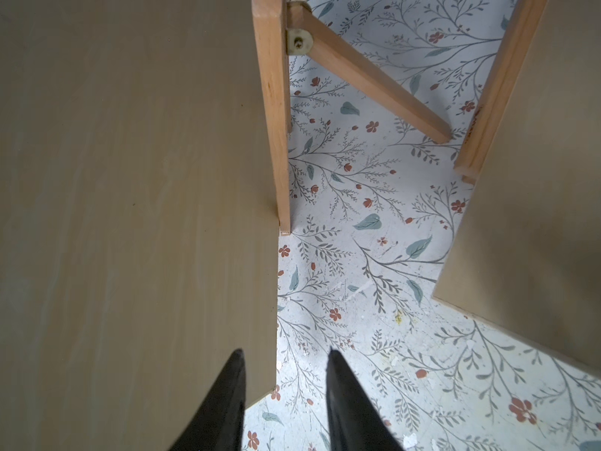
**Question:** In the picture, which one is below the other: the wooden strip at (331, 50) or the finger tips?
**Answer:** In the picture, the finger tips are below the wooden strip at (331, 50).

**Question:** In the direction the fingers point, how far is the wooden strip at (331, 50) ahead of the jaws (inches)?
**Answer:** Something like 5.2 inches.

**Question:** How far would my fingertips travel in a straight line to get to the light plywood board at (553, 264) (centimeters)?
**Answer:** About 16.5 centimeters from the light plywood board at (553, 264).

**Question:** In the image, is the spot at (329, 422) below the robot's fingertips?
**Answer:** Yes.

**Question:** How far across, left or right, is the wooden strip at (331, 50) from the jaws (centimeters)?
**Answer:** About 2.6 centimeters to the right.

